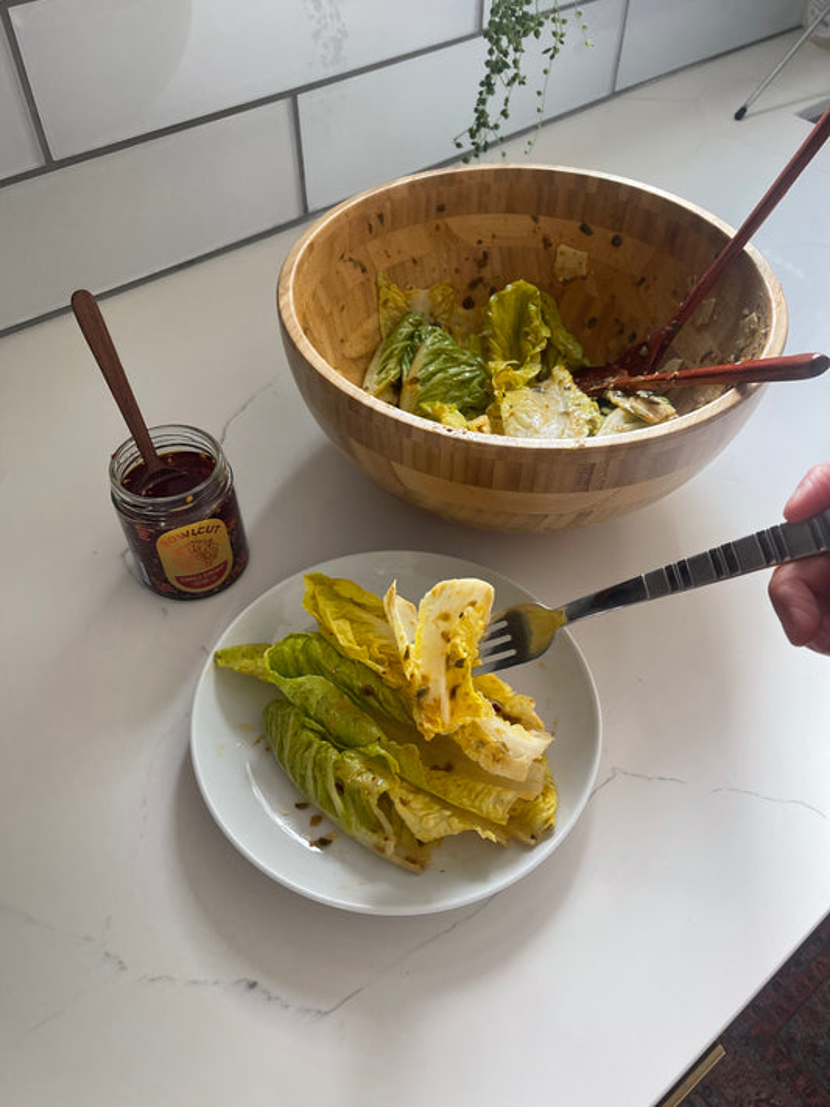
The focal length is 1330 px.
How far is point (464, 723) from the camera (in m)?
0.62
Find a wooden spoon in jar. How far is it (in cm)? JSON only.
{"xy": [123, 396], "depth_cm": 67.0}
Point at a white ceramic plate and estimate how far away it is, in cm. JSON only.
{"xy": [276, 797], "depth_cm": 64.3}
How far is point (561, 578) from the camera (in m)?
0.76
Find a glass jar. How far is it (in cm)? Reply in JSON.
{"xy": [179, 514], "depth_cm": 68.9}
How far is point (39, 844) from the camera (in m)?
0.65
